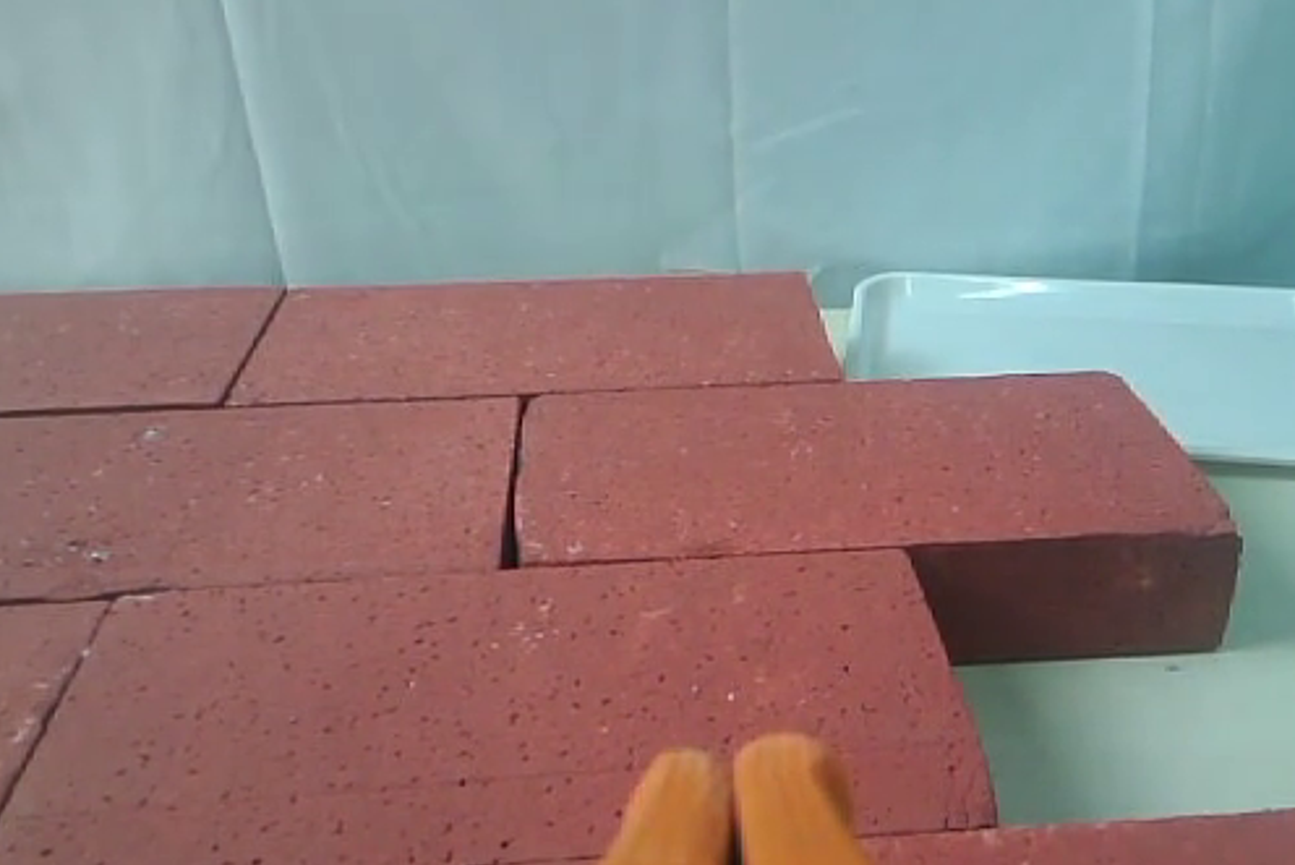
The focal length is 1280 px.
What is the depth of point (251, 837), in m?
0.30
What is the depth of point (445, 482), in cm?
43.7
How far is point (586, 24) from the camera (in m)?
0.64
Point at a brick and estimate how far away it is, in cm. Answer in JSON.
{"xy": [1066, 531], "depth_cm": 41.4}
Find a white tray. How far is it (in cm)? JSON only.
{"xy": [1262, 375], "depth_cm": 62.7}
